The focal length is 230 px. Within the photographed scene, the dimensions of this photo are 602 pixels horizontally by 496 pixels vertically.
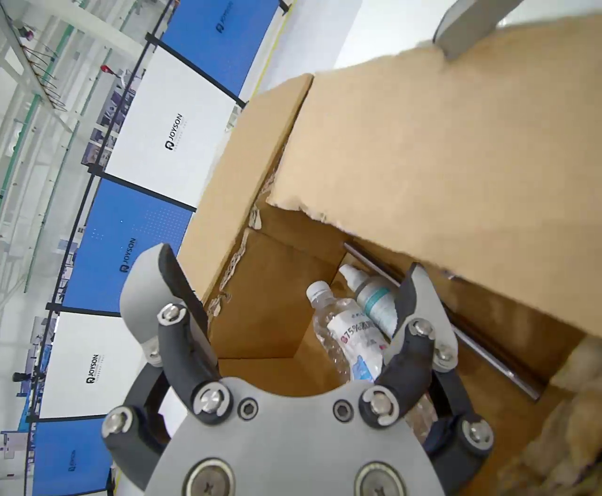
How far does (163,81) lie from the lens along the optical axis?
2170mm

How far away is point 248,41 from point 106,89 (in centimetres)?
731.3

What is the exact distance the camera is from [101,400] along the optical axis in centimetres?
263.1

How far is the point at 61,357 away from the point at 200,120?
3.05 m

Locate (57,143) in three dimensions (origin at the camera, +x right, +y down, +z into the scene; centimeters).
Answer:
(-721.0, -336.6, 629.5)

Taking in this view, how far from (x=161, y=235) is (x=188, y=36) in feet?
6.95

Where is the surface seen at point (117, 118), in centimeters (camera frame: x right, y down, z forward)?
(-175.2, -134.2, 212.8)

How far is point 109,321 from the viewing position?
97.20 inches

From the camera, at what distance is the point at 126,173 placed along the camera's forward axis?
2.20 meters

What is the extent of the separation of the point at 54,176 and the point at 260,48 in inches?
314.28

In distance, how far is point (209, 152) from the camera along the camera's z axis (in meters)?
2.60

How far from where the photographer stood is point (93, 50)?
19.973 ft

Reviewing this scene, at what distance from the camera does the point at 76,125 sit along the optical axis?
253.40 inches

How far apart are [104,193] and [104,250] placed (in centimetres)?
57.9

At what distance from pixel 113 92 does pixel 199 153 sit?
24.586ft

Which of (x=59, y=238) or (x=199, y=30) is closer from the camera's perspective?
(x=199, y=30)

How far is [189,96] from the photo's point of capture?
233.3 centimetres

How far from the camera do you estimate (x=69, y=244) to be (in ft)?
7.05

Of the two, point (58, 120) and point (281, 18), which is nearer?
point (281, 18)

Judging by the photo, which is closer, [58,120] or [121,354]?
[121,354]

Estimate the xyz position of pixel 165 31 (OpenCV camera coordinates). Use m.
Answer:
(-1.271, -2.212, 2.060)
